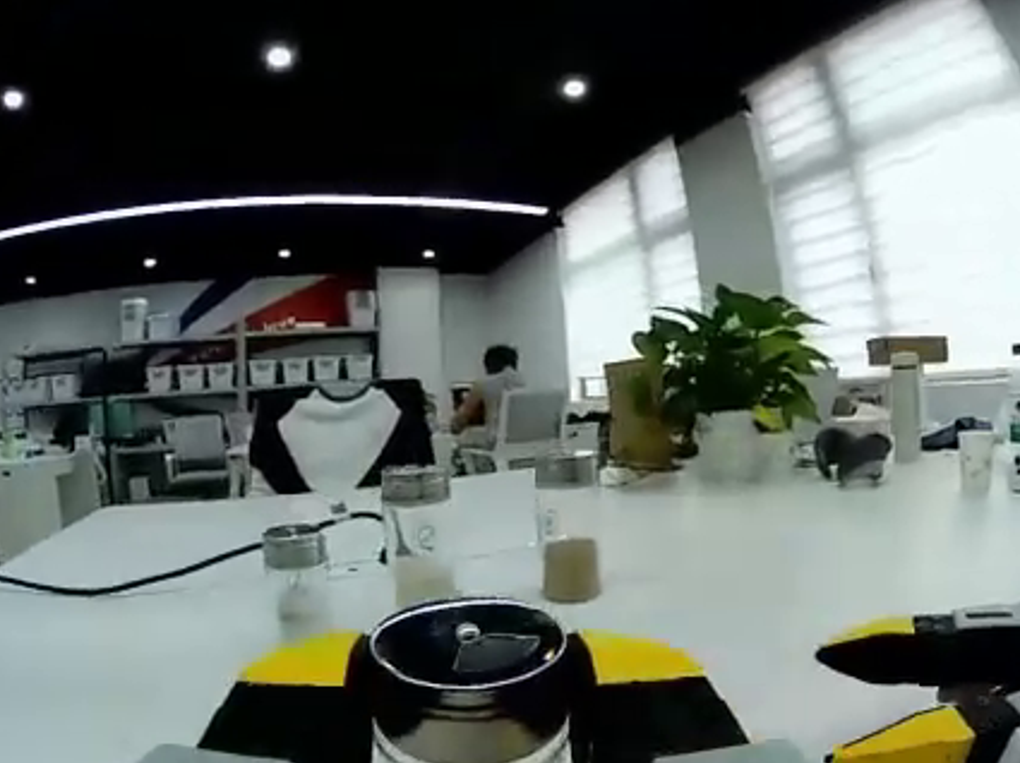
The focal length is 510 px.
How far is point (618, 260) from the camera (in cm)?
364.3
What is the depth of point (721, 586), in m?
0.378
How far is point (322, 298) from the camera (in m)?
5.151
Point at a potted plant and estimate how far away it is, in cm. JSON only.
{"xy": [733, 368], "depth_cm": 80.7}
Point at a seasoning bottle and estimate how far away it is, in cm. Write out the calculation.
Position in the image: (562, 476)
Edge pixels: (539, 527), (599, 525)
Apparent size = √((599 − 539)² + (527 − 525)²) = 60 px
Actual size ≈ 4.9 cm
Depth = focal length × actual size ÷ apparent size = 510 × 4.9 ÷ 60 = 41.6 cm
